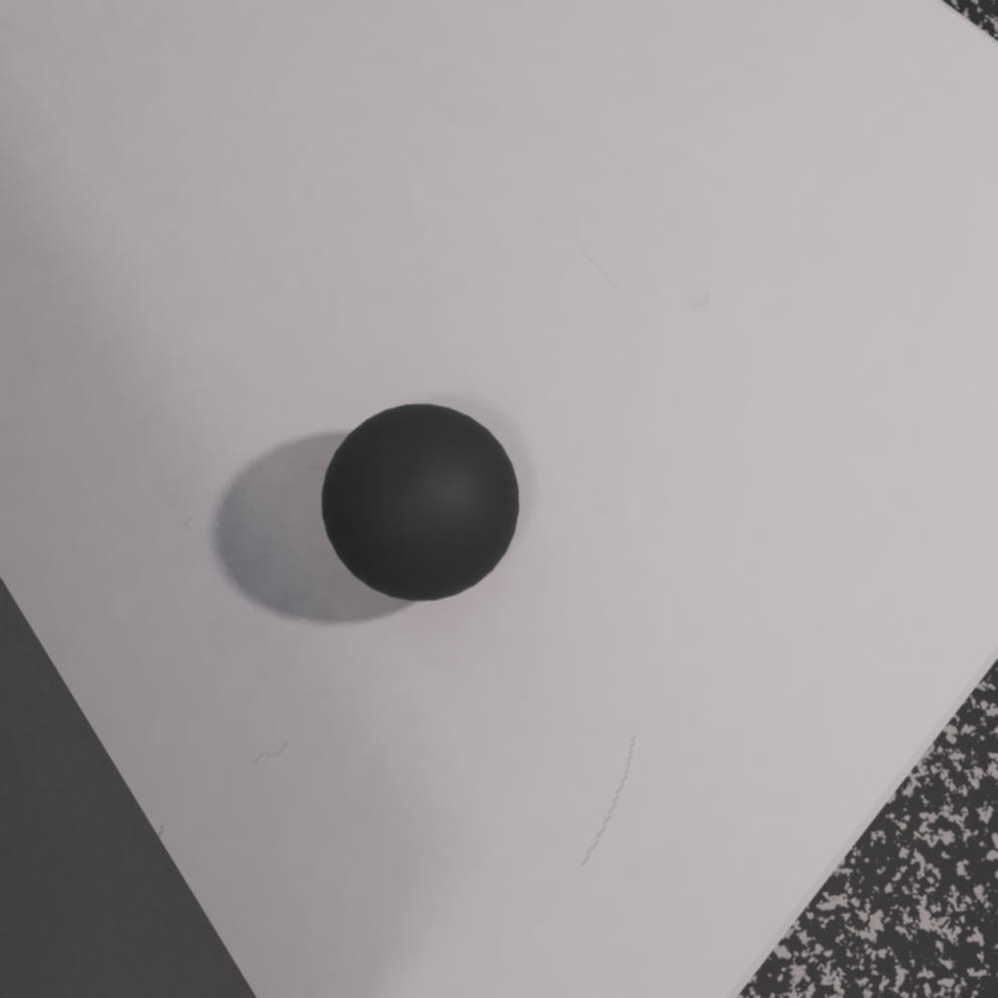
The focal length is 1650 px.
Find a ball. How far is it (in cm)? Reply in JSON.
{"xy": [420, 502], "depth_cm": 31.3}
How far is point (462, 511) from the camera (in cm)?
31.5
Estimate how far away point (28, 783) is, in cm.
26.6
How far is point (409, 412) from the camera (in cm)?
32.4
